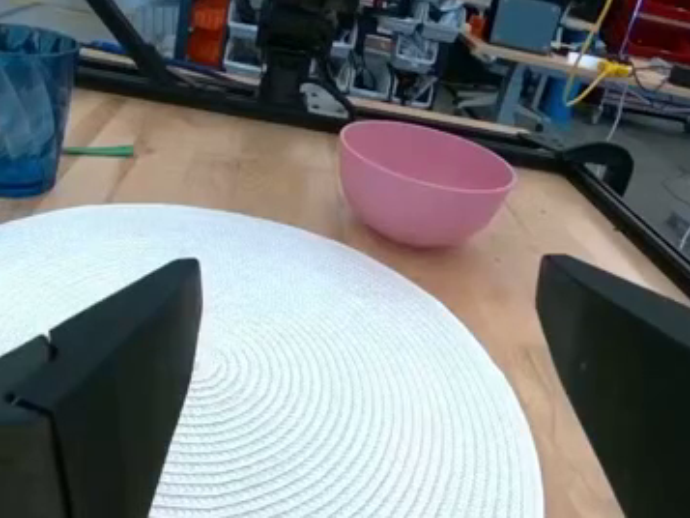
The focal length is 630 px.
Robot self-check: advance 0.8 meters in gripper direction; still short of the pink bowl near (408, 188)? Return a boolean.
False
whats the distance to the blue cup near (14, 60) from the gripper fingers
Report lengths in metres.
0.39 meters.
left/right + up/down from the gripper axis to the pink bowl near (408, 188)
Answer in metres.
Right 0.06 meters, then down 0.12 meters.
